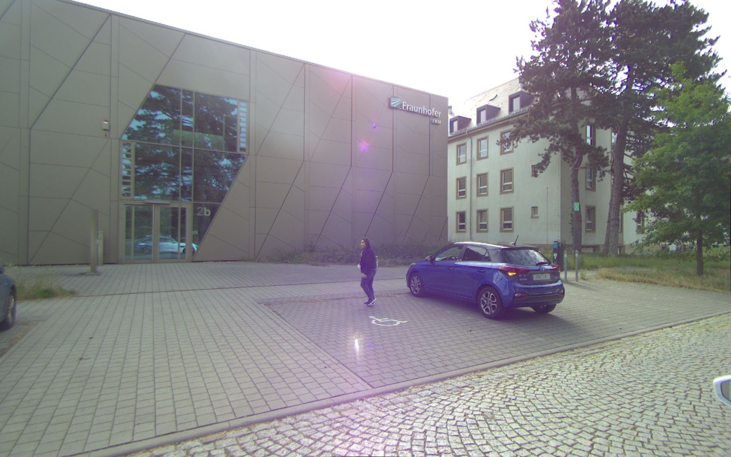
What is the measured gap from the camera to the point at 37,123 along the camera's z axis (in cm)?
1405

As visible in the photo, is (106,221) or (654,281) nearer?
(654,281)

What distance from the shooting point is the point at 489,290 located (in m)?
7.47

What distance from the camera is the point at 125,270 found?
1241cm

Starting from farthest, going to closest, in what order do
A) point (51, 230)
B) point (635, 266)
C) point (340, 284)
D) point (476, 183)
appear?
point (476, 183) > point (635, 266) > point (51, 230) > point (340, 284)

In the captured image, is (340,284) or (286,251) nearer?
(340,284)

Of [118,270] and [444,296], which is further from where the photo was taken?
[118,270]

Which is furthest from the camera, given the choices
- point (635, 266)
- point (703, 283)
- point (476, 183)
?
point (476, 183)

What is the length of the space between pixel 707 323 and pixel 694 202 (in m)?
9.66

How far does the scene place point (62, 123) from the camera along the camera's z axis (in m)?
14.4

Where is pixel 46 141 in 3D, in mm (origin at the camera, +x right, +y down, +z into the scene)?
(-12174, -3255, 14162)

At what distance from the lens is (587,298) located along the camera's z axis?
9.63m

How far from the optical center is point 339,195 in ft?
66.6

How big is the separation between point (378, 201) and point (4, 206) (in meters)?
15.9

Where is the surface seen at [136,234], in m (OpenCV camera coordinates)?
(-9.66, 0.11, 15.62)

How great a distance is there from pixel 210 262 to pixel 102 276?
4481mm

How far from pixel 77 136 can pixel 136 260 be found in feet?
16.8

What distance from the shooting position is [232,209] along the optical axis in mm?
17549

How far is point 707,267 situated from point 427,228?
13.1 m

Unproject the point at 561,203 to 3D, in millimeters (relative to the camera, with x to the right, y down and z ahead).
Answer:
(15685, -2160, 30368)

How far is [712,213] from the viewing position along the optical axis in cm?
1346

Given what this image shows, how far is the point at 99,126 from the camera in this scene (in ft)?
49.2

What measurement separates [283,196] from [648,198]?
52.7ft
